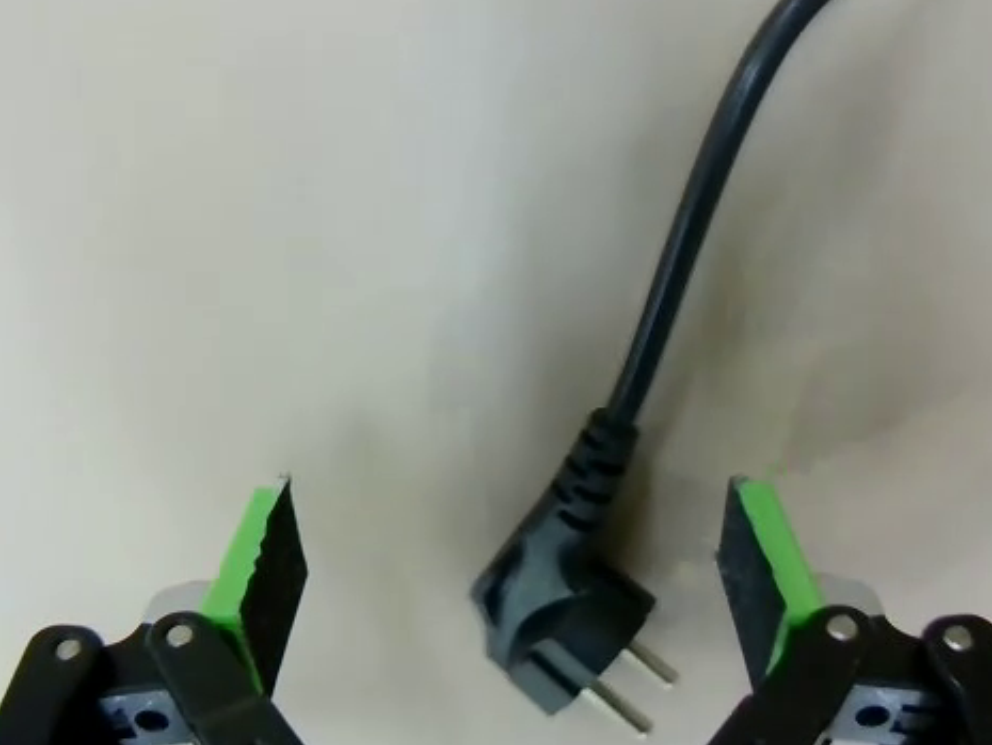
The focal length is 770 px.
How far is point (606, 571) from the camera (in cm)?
16.2
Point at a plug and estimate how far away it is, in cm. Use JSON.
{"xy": [562, 613], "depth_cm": 15.5}
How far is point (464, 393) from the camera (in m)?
0.172
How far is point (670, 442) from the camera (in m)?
0.166
